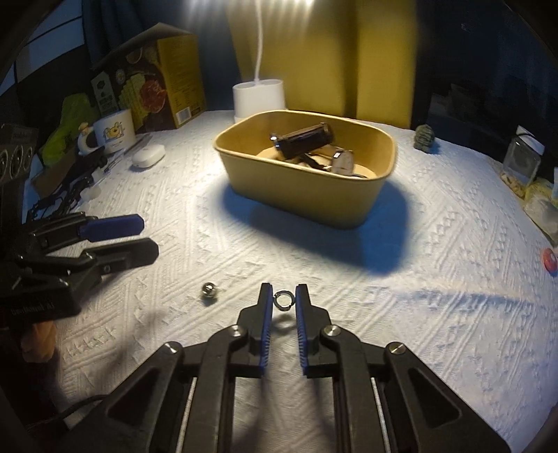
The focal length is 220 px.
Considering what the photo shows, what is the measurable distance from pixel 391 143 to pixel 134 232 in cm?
24.8

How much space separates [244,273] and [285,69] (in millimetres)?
379

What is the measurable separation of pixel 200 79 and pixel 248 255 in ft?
1.535

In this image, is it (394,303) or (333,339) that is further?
(394,303)

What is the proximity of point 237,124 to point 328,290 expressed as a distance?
0.192m

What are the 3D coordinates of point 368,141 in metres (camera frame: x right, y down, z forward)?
(0.094, -0.099, 0.203)

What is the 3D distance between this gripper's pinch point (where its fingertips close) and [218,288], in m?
0.051

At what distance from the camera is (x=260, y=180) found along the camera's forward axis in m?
0.175

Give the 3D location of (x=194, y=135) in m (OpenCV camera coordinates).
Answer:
(-0.160, -0.179, 0.340)

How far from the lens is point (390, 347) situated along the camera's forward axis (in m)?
0.064

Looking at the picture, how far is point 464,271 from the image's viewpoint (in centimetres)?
13.3

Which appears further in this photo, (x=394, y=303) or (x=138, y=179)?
(x=138, y=179)

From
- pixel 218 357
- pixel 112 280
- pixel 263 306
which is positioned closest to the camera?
pixel 218 357

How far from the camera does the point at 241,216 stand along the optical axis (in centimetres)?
19.4

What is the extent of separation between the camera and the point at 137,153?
27.7cm

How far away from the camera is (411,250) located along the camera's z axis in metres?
0.155

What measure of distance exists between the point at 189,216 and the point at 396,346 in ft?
0.661

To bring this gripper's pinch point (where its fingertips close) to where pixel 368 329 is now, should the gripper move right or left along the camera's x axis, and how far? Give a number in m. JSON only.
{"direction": "right", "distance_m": 0.055}

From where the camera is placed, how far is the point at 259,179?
175mm

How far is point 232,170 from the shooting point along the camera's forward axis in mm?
184

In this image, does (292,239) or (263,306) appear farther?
(292,239)

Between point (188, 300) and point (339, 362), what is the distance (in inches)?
4.69

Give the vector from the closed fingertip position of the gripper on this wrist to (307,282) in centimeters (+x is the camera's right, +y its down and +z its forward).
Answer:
(1.7, -0.2, 1.8)

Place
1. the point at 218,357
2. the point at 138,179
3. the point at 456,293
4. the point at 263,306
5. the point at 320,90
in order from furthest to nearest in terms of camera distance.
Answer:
the point at 320,90 → the point at 138,179 → the point at 456,293 → the point at 263,306 → the point at 218,357

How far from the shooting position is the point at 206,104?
44.0cm

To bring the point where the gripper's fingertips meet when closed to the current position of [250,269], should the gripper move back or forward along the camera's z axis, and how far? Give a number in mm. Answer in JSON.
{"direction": "forward", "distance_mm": 28}

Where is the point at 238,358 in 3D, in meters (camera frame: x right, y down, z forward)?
(-0.016, 0.046, 0.068)
